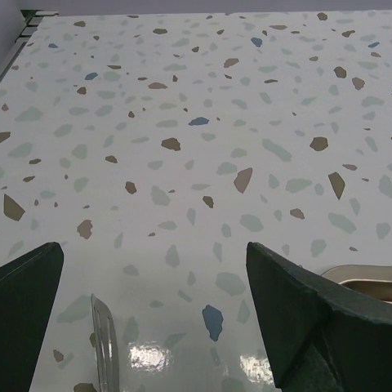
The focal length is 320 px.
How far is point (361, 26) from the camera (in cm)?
38.0
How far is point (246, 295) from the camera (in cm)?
20.8
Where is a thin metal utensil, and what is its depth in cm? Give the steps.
Location: (103, 343)
Edge pixels: (92, 344), (116, 341)
Span in the image = sqrt((116 - 92)**2 + (344 - 341)**2) = 24 px
Actual span ~ 1.5 cm
Depth = focal length * actual span / span in the image = 320 * 1.5 / 24 = 20.0 cm
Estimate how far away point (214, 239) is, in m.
0.232
